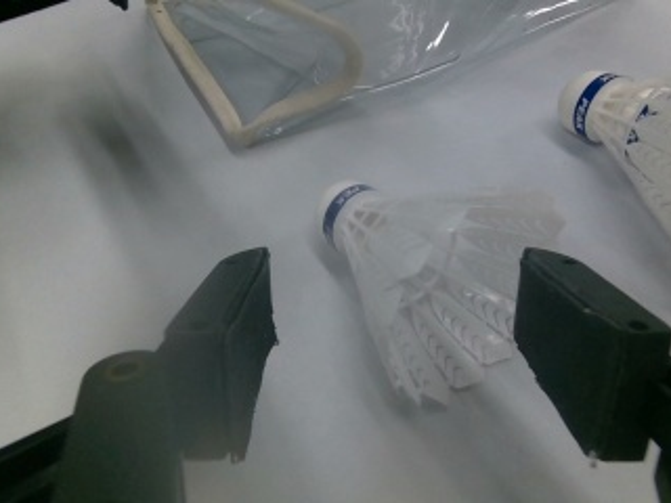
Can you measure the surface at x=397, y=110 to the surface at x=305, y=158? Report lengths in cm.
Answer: Looks like 5.3 cm.
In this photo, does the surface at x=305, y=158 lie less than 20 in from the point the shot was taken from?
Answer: yes
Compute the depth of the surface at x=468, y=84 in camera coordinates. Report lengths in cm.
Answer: Looks like 22.4 cm.
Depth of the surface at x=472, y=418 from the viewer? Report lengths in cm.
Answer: Estimated at 12.7 cm.
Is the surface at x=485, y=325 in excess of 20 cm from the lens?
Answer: no
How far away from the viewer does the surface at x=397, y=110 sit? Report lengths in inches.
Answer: It's about 8.7 in away.
